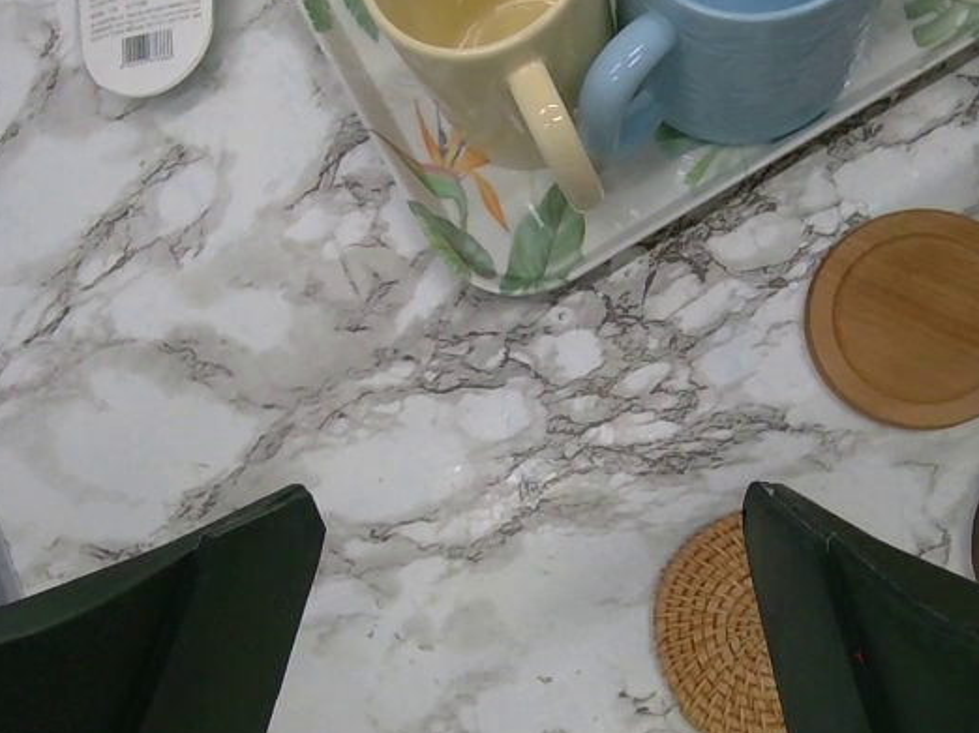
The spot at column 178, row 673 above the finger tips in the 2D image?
No.
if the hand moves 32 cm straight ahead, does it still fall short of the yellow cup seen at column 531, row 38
No.
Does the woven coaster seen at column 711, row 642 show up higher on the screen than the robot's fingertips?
No.
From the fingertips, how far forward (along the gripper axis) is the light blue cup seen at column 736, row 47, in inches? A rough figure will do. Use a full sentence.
Along where the gripper points, the separation between its tips and the light blue cup seen at column 736, row 47 is 7 in.
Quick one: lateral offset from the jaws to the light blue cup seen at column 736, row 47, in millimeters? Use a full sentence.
The left/right displacement of the light blue cup seen at column 736, row 47 relative to the tool tip is 65 mm right.
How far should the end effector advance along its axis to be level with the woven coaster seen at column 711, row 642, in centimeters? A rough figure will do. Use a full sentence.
The approach depth from the fingertips to the woven coaster seen at column 711, row 642 is about 4 cm.
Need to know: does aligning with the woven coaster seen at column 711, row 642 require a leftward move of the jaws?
No.
